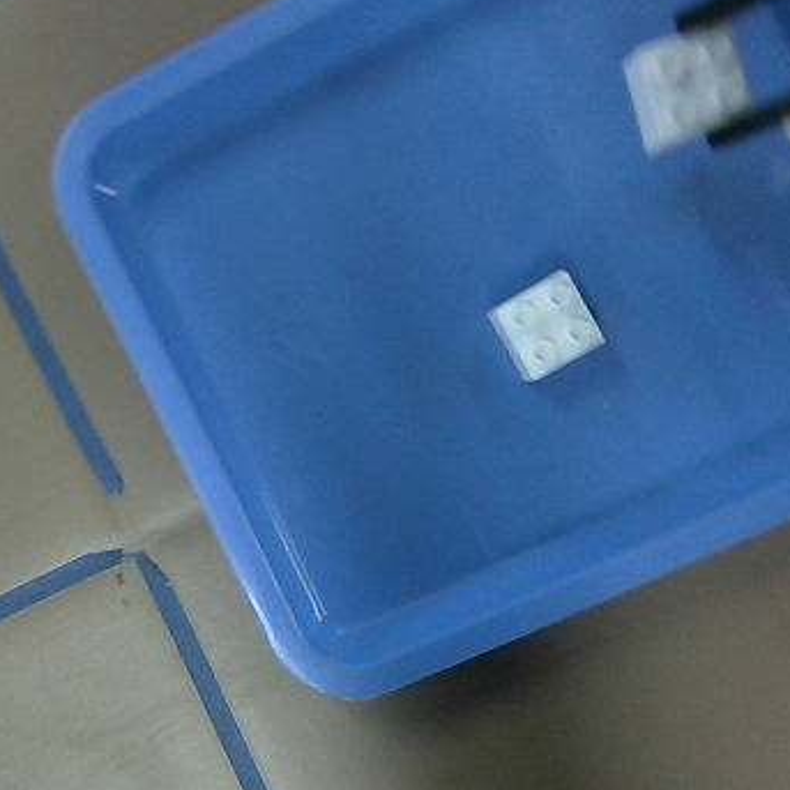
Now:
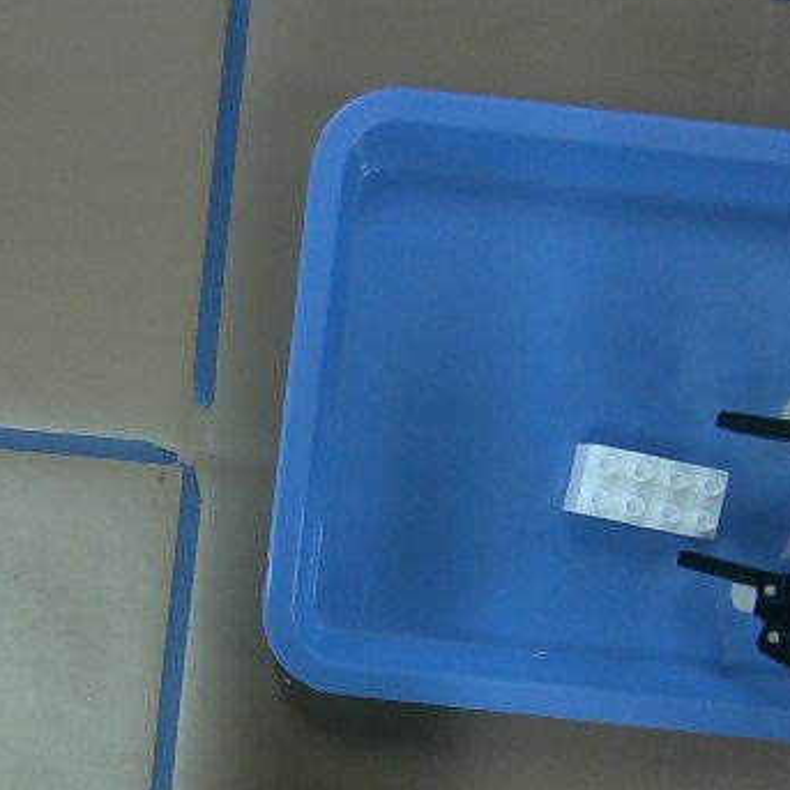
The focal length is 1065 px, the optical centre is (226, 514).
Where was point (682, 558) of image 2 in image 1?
moved
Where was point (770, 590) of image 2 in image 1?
moved
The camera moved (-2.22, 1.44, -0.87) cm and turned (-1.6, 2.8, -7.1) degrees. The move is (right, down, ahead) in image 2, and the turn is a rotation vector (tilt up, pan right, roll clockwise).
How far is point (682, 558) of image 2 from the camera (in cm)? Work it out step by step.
Match in image 1: it moved, so can't triangulate
Depth ≈ 48.5 cm
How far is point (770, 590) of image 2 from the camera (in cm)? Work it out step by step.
Match in image 1: it moved, so can't triangulate
Depth ≈ 43.0 cm
